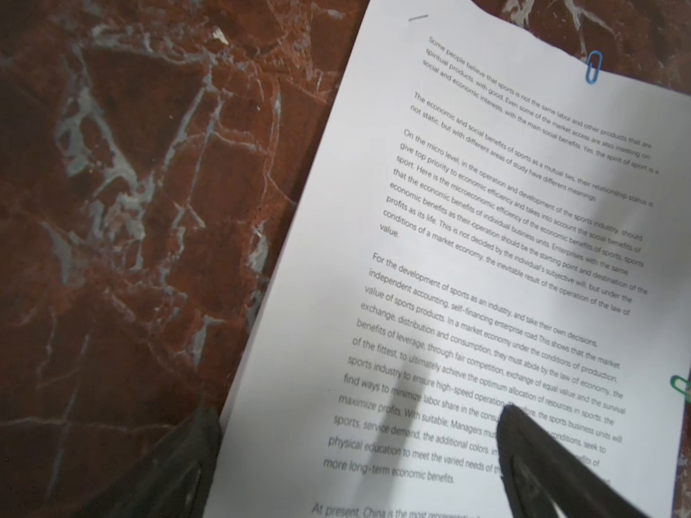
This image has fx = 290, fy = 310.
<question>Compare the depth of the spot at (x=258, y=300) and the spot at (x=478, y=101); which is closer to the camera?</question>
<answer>The spot at (x=258, y=300).</answer>
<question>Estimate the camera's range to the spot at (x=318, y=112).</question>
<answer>About 12.5 cm.</answer>
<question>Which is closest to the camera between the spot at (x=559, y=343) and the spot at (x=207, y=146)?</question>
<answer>The spot at (x=207, y=146).</answer>
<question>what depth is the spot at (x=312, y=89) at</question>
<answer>About 12.6 cm.</answer>
